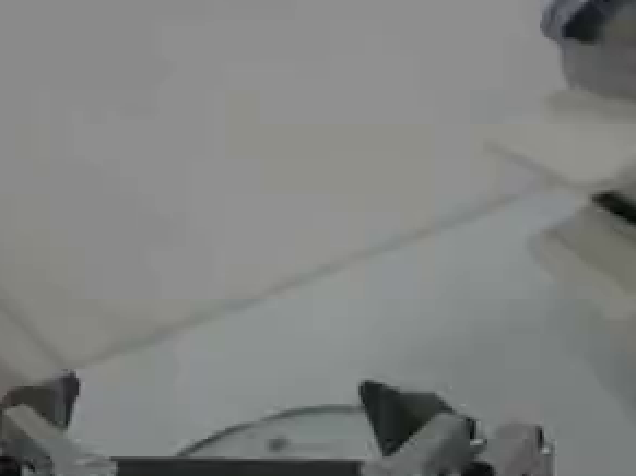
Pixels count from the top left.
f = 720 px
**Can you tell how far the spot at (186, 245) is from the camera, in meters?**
About 0.664 meters.

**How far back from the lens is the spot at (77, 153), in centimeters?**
About 61.4 centimeters.

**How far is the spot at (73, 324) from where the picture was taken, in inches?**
About 26.7 inches.

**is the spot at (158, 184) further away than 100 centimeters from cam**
No.

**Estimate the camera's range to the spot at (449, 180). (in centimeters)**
About 67.9 centimeters.

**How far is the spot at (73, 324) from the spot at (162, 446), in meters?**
About 0.199 meters.

